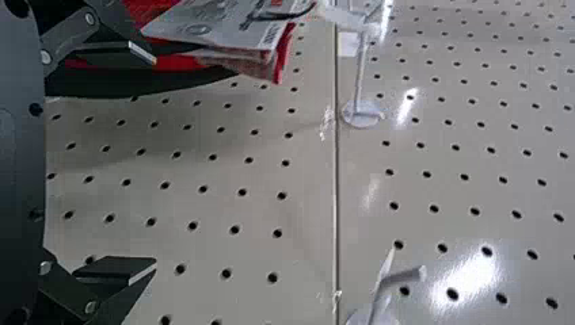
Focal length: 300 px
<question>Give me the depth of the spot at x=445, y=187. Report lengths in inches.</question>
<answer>8.8 in</answer>
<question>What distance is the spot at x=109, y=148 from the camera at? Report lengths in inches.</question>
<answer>9.4 in</answer>
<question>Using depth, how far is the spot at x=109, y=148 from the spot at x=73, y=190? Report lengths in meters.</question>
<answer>0.042 m</answer>
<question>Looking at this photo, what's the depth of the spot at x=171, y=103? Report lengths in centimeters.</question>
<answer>26.8 cm</answer>
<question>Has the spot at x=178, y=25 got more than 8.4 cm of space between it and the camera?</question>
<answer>Yes</answer>
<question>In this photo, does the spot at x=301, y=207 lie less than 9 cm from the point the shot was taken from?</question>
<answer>No</answer>
